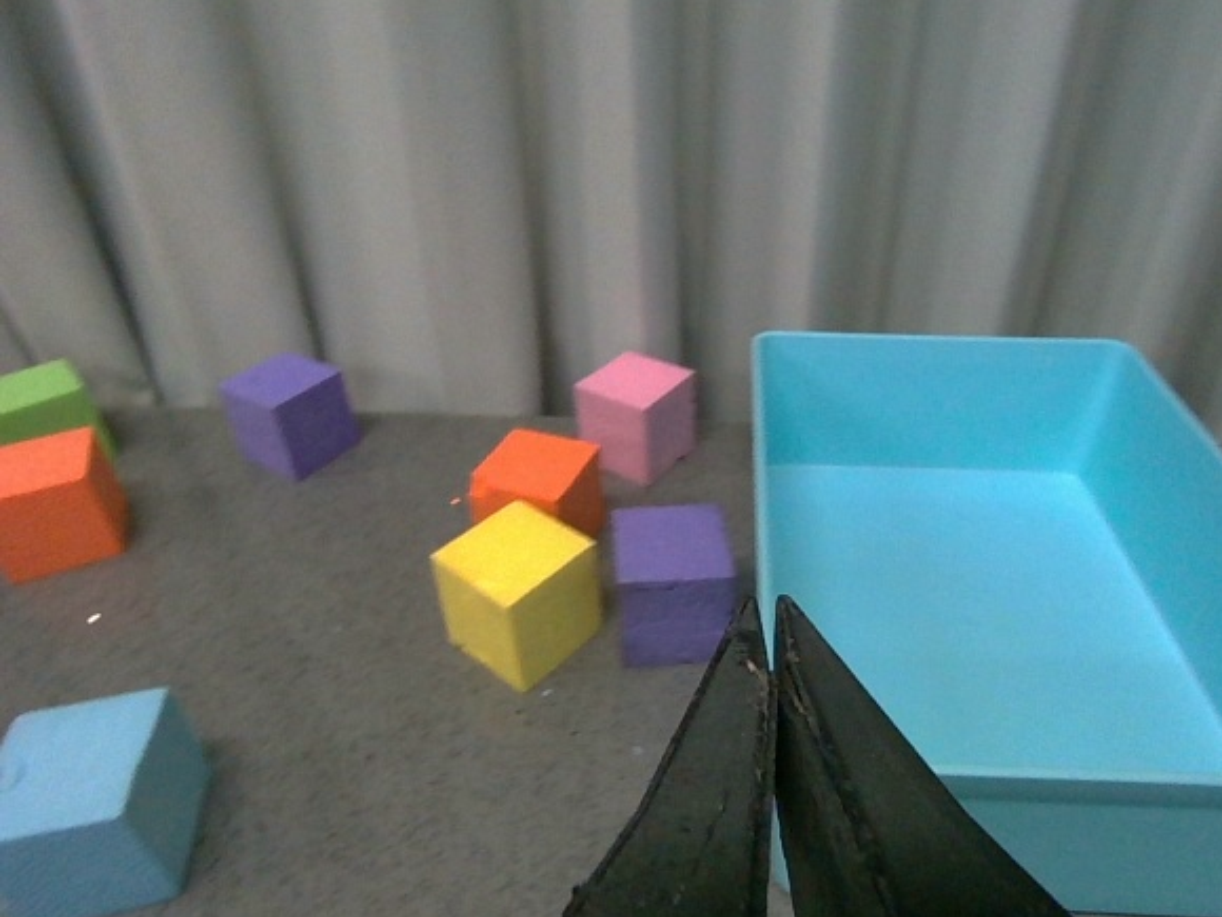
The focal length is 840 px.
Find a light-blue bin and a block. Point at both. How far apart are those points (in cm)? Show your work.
Light-blue bin: pixel (1050, 576), depth ~ 50.1 cm
Block: pixel (517, 578), depth ~ 40.8 cm
Difference in the image plane ~ 30.2 cm
Depth difference = 50.1 - 40.8 = 9.3 cm
Total distance = sqrt(difference in the image plane**2 + depth difference**2) = sqrt(30.2**2 + 9.3**2) = 31.6 cm
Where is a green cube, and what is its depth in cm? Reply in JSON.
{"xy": [45, 399], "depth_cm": 57.2}
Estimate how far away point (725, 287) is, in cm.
64.4
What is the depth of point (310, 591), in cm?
49.6
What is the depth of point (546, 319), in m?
0.658
